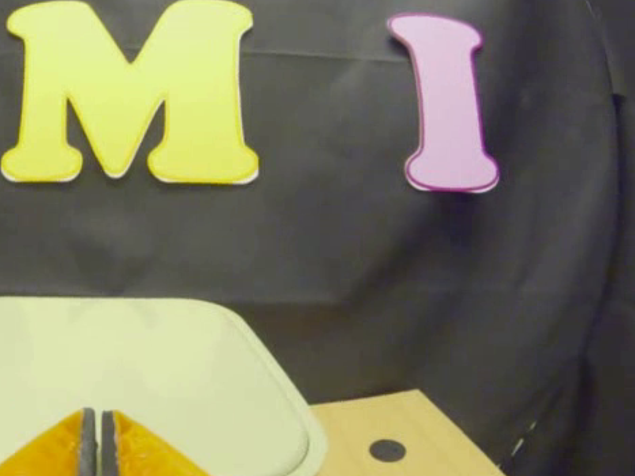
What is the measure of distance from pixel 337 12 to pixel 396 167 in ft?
0.879

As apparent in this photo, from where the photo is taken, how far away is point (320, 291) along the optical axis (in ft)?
2.078

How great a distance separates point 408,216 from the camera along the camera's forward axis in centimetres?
64.8

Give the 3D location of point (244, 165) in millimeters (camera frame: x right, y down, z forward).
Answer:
(-96, -110, 574)

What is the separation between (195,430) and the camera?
156mm

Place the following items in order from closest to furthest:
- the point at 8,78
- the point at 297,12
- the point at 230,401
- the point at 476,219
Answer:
the point at 230,401 → the point at 8,78 → the point at 297,12 → the point at 476,219

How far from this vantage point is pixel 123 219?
53.1cm

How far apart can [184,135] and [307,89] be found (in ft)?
0.632

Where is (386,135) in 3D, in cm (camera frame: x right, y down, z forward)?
(11.2, -16.2, 61.8)

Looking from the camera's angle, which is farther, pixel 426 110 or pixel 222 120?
pixel 426 110

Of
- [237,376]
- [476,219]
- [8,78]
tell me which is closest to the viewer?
[237,376]

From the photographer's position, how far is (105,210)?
0.521m

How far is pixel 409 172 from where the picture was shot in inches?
24.86

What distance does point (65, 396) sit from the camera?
0.505 ft

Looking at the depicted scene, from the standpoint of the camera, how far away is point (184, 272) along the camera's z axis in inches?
22.32

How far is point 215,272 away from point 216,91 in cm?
28.0

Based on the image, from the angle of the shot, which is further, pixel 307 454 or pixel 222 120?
pixel 222 120

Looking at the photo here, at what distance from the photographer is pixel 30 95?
1.485ft

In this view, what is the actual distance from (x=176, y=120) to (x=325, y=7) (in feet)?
1.009

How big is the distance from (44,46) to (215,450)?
23.11 inches

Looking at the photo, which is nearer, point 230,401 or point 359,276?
point 230,401

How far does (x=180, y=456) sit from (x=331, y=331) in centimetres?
55.3

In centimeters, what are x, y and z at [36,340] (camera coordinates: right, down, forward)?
(-15.1, 6.8, 19.6)
